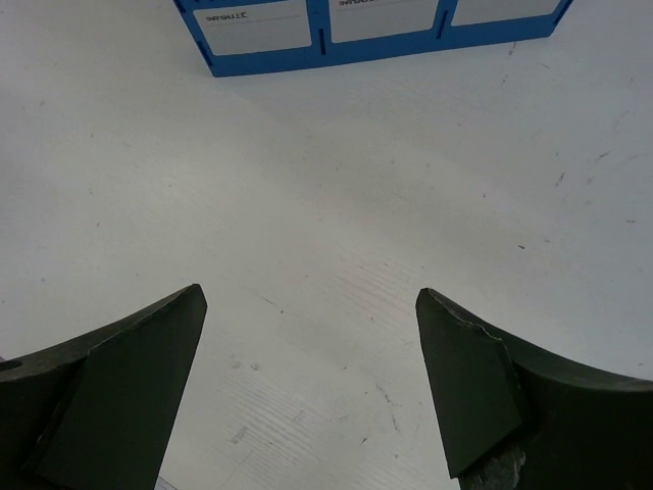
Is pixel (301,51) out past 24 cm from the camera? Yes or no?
Yes.
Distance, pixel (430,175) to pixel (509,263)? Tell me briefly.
Straight line: 9.8 cm.
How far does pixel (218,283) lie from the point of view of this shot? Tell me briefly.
About 33.4 cm.
